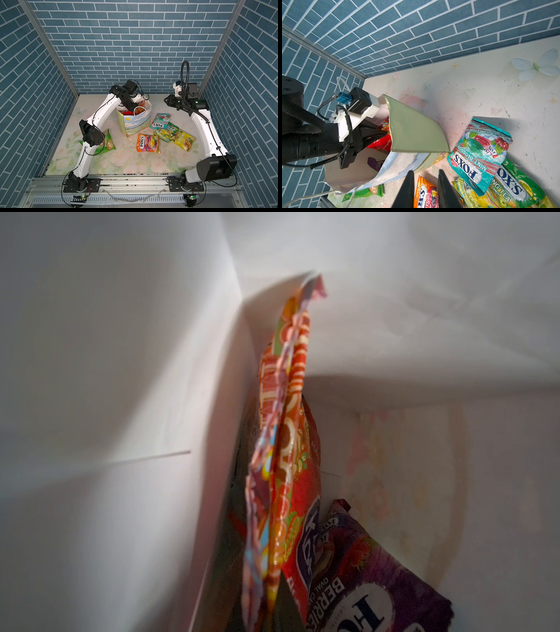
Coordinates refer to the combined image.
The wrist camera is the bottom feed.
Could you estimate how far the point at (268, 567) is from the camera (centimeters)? 7.0cm
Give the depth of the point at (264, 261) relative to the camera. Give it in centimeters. 6.5cm
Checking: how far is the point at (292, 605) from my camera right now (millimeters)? 68mm
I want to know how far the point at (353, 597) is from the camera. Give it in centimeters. 17.1cm
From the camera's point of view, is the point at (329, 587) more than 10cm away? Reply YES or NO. YES
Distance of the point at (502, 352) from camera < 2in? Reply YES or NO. NO
